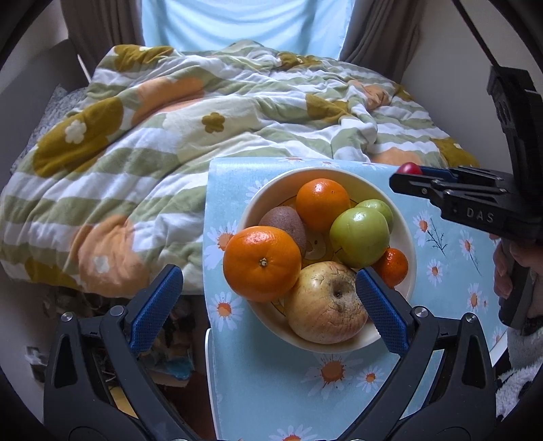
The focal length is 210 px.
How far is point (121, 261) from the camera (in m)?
0.36
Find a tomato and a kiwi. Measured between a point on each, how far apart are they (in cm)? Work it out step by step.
Tomato: pixel (410, 168), depth ≈ 16.4 cm
Kiwi: pixel (283, 221), depth ≈ 19.1 cm
Gap across the image ≈ 13.0 cm
Depth gap = 19.1 - 16.4 = 2.7 cm
Total distance = sqrt(gap across the image^2 + depth gap^2) = sqrt(13.0^2 + 2.7^2) = 13.3 cm
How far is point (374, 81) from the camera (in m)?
0.89
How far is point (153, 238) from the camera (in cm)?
38.5
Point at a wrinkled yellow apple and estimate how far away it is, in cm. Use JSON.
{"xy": [326, 305], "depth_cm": 13.2}
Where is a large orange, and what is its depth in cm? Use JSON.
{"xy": [262, 263], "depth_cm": 13.3}
